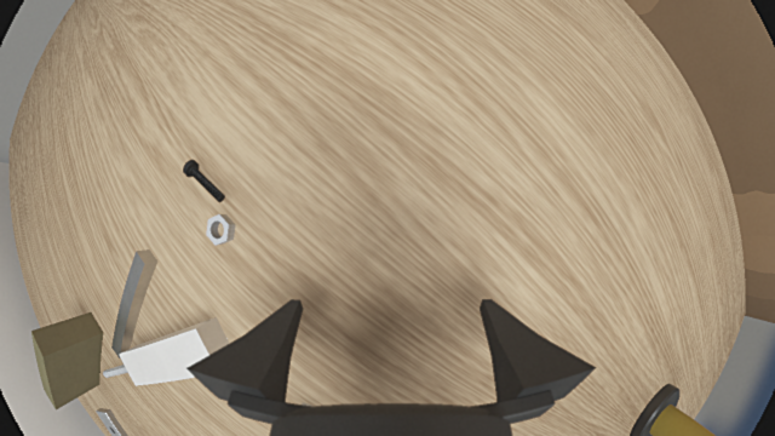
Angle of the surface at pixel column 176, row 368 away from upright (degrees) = 90
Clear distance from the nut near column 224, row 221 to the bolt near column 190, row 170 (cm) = 0.7
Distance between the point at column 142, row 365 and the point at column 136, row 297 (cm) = 5.4
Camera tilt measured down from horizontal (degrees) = 89
